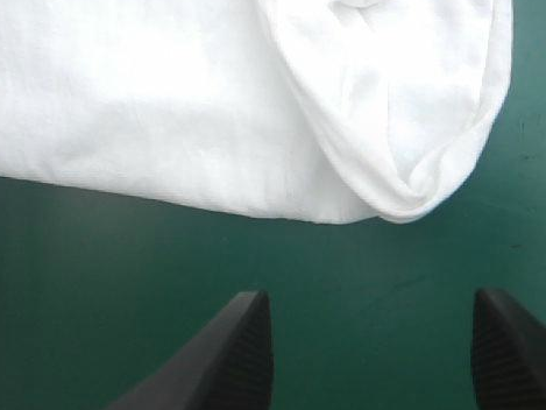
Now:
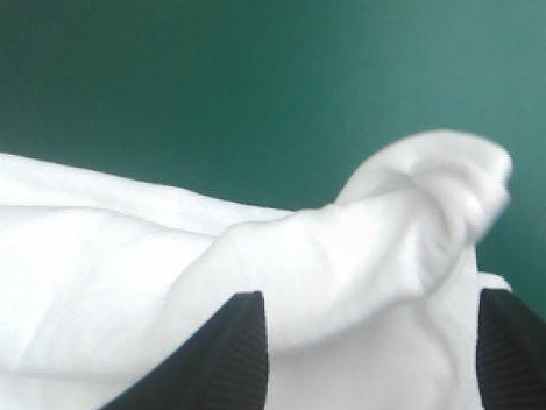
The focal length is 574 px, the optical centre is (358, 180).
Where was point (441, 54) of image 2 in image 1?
out of view
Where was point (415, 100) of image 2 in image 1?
out of view
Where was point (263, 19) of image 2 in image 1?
out of view
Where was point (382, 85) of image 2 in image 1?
out of view
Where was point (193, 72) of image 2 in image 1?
out of view
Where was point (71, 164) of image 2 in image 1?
out of view
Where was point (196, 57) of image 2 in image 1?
out of view
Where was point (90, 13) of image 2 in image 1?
out of view
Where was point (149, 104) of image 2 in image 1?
out of view
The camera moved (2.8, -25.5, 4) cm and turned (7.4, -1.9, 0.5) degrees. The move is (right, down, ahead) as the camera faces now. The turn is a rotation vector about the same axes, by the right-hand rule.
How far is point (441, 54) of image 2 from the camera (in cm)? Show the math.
In image 1: out of view, so can't triangulate
Depth by eye ≈ 18.4 cm
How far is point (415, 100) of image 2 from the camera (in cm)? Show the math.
In image 1: out of view, so can't triangulate
Depth by eye ≈ 18.6 cm
